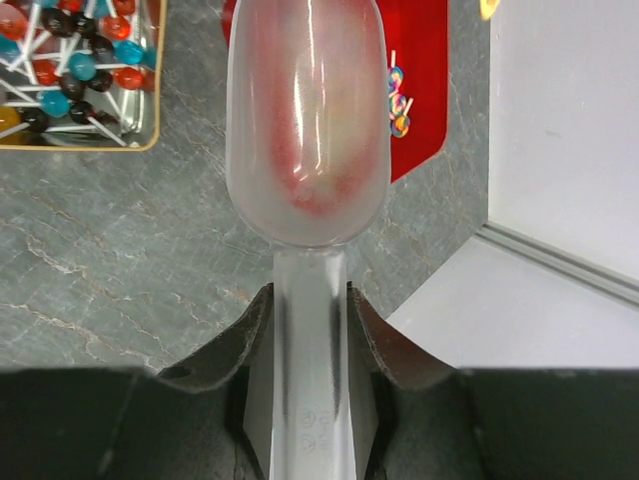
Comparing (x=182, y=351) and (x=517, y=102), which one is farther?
(x=517, y=102)

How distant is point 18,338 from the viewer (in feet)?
0.915

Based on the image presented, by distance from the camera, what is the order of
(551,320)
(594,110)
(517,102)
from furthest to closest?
(551,320) → (517,102) → (594,110)

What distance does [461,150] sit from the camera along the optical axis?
0.543 meters

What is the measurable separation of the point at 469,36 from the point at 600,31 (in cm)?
13.0

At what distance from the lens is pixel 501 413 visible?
32 mm

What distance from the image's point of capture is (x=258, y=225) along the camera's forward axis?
127 millimetres

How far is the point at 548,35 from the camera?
44.3 centimetres

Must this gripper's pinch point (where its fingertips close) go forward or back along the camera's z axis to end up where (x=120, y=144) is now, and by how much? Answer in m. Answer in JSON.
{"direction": "forward", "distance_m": 0.117}

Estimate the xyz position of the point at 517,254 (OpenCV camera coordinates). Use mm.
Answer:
(345, 23, 669)

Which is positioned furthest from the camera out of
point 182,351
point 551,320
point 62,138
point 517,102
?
point 551,320

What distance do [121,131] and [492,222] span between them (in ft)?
2.056

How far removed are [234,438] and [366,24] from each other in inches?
4.88

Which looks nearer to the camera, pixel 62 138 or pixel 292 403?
pixel 292 403

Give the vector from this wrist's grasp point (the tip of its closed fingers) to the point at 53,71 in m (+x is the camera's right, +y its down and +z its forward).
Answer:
(-0.148, -0.117, 0.070)

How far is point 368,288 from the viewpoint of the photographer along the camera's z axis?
1.764 feet

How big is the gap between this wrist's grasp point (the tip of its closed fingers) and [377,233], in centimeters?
36.0

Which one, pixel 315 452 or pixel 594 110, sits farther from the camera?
pixel 594 110

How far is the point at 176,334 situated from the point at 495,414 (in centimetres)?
37.2

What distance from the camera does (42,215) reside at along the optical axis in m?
0.257

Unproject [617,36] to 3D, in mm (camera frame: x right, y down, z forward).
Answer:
(309, -210, 399)

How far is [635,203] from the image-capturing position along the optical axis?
0.491 metres

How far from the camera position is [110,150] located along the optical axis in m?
0.254

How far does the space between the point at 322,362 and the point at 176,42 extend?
9.63 inches

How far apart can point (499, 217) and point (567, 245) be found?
11.4cm

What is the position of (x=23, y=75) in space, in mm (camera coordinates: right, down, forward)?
(-163, -91, 213)

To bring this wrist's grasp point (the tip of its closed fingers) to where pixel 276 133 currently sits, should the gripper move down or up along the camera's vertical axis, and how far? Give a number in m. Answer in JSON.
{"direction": "up", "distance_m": 0.054}
